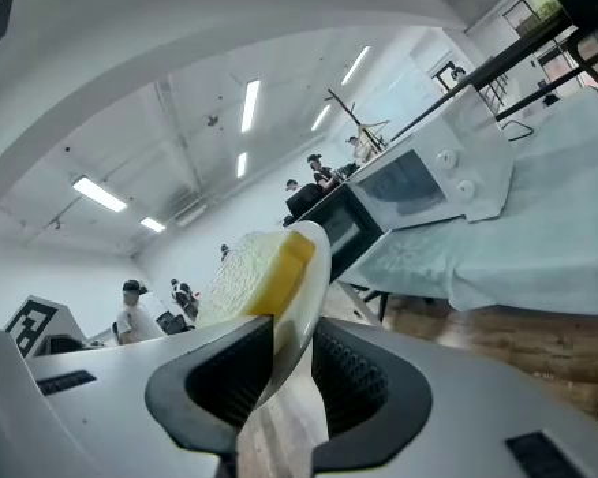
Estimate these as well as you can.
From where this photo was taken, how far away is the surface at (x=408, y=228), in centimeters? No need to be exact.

59 cm

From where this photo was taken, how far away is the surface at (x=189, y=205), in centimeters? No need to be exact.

477 cm

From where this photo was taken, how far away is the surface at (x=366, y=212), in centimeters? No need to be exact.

68 cm

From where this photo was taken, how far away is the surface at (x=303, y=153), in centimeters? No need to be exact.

525 cm

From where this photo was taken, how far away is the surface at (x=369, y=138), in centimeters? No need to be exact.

159 cm

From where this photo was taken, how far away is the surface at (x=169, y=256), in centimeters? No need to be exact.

486 cm

